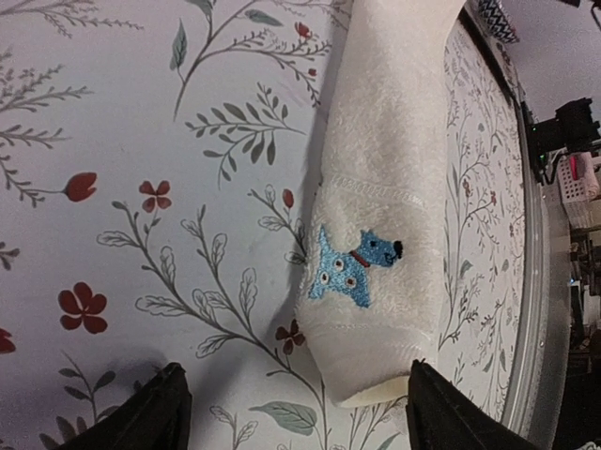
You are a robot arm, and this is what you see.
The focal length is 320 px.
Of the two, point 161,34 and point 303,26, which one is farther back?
Point 303,26

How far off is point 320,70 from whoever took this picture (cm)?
16.4 cm

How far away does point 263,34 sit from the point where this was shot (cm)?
14.4 cm

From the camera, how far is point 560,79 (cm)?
53.8 cm

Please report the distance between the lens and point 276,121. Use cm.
13.9 cm

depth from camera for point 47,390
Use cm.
6.8 cm

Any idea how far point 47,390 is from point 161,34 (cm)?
14.0 cm

